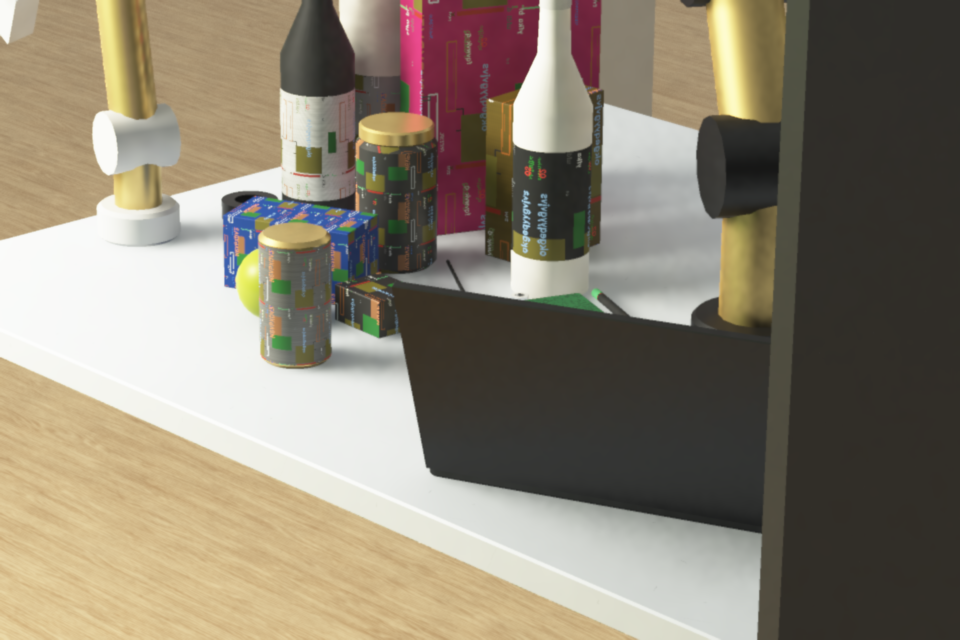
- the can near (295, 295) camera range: 9ft
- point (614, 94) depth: 18ft
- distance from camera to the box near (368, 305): 10ft
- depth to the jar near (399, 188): 10ft
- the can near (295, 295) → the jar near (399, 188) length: 1ft
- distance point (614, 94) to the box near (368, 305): 9ft
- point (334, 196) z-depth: 10ft
